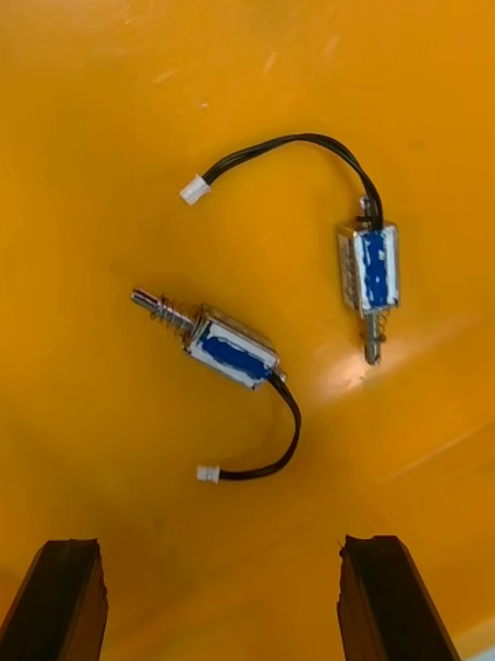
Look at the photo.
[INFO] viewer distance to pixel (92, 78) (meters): 0.146
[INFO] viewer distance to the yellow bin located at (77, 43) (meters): 0.141
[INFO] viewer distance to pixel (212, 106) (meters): 0.156
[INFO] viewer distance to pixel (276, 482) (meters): 0.227
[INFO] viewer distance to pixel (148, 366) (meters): 0.191
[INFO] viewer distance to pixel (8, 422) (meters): 0.190
